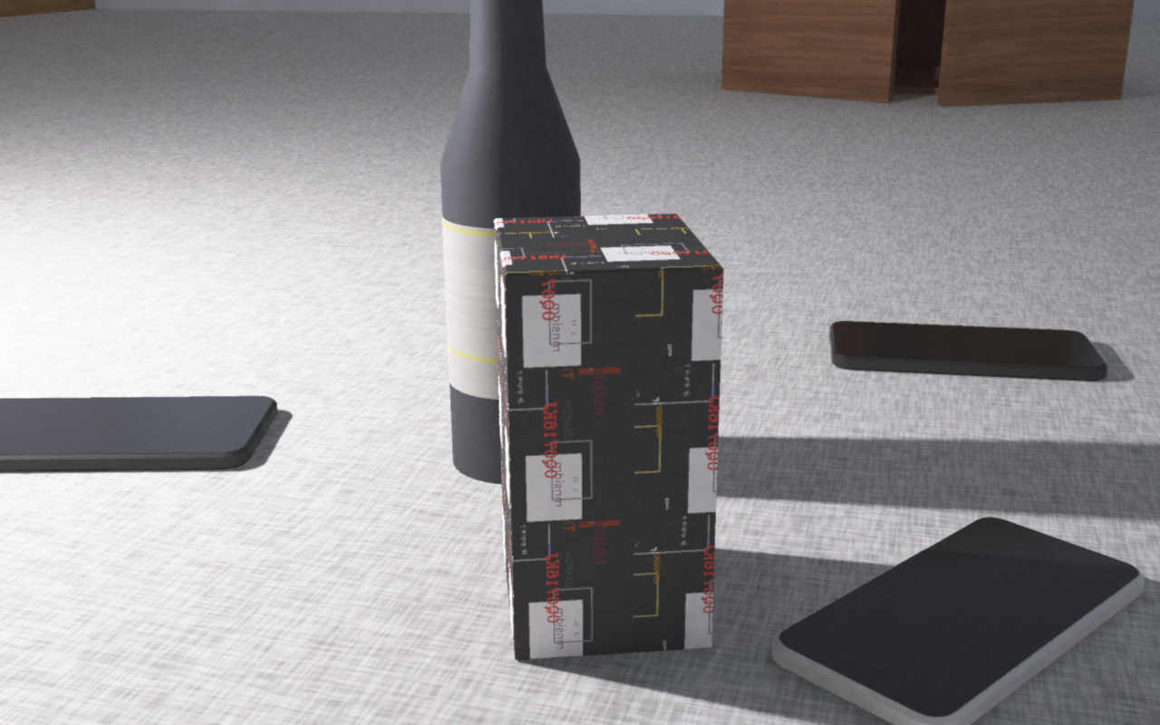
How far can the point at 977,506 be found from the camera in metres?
0.53

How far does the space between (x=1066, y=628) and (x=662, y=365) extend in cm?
16.6

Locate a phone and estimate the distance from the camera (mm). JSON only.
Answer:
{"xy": [965, 351], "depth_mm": 694}

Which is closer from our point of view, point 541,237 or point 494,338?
point 541,237

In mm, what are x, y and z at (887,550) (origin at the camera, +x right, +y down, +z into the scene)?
(121, 74, 488)

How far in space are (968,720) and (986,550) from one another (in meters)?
0.11

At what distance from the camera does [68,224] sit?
1.06 m

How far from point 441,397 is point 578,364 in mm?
280

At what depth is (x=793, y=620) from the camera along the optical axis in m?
0.44

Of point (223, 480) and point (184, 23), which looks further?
point (184, 23)

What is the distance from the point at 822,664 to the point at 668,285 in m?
0.13

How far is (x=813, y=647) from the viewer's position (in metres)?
0.41

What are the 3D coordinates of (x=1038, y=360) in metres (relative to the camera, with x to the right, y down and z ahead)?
(0.250, -0.001, 0.679)

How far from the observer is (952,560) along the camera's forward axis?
0.46 metres

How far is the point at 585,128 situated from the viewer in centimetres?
156.5

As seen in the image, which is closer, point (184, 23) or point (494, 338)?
point (494, 338)

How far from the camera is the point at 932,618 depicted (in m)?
0.42

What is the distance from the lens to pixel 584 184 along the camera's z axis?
121.1 centimetres
